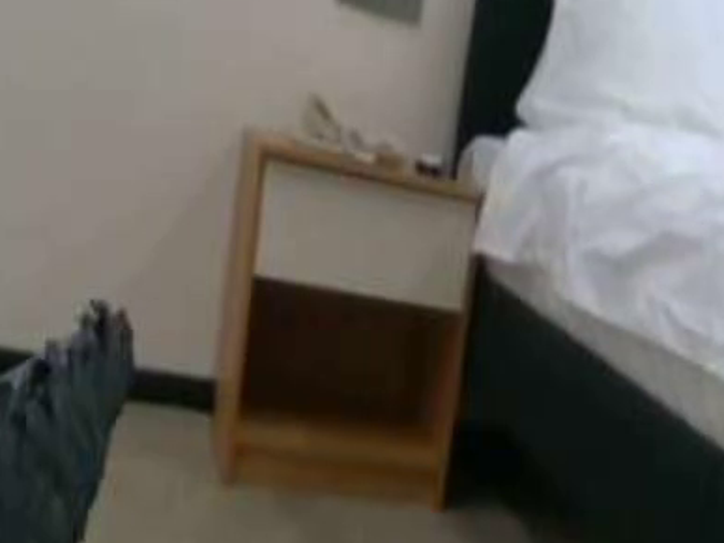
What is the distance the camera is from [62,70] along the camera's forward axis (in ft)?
5.642

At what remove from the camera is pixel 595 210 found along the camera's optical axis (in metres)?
1.190

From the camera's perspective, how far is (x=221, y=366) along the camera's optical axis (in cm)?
172.5

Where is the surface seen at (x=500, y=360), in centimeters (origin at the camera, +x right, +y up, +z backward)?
(24.0, -11.6, -155.3)

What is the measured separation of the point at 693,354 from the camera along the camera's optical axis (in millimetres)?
949

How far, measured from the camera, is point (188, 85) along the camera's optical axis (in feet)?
5.796

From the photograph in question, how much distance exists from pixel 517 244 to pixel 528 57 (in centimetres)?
45.9

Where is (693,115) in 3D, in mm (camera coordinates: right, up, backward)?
(598, 210, -1615)

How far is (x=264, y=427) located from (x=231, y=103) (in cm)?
49.0

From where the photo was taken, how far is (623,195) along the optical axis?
115.7 cm

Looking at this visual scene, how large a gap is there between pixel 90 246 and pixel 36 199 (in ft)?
0.370

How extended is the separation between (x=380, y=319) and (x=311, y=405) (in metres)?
0.170

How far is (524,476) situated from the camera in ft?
6.023

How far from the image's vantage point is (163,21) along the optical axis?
1.743m

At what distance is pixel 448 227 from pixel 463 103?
1.126ft

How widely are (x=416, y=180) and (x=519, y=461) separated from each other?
0.568m

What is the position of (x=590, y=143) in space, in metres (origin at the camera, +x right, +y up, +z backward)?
(0.344, 0.143, -1.356)

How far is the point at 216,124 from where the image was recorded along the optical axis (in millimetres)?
1786
